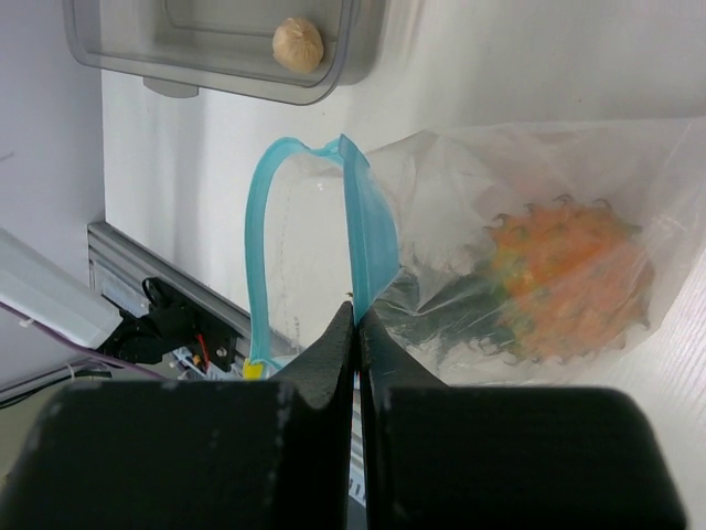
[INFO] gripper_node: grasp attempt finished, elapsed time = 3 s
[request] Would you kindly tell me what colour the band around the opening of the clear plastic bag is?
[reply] The band around the bag's opening is light blue.
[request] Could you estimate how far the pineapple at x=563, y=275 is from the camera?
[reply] 30.2 centimeters
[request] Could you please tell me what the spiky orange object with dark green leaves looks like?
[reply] A pineapple, possibly a toy
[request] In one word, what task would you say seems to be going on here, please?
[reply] Bagging
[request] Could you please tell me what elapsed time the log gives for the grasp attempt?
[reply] The log gives an elapsed time of 3 s.
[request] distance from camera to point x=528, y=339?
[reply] 31.8 centimeters
